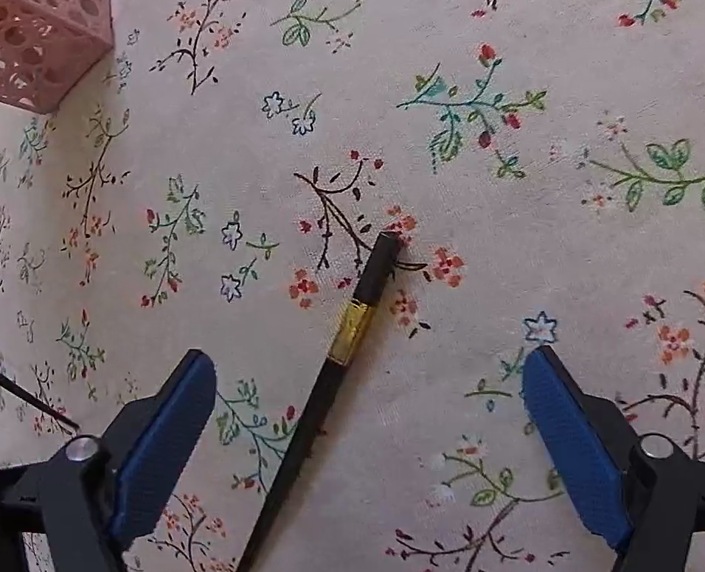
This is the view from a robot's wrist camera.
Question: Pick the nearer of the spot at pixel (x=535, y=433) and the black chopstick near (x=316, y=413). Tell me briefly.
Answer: The spot at pixel (x=535, y=433) is closest.

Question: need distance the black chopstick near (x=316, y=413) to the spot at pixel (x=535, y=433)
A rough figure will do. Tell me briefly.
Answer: approx 68 millimetres

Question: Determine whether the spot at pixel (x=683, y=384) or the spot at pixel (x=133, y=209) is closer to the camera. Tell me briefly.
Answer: It's the spot at pixel (x=683, y=384).

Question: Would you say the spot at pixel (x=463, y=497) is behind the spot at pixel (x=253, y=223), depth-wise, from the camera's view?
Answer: no

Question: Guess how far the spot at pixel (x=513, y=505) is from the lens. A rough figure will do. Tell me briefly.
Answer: Maybe 122 millimetres.

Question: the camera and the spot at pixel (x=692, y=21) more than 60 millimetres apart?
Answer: yes

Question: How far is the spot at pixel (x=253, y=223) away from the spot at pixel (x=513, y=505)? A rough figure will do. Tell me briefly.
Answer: approx 125 millimetres

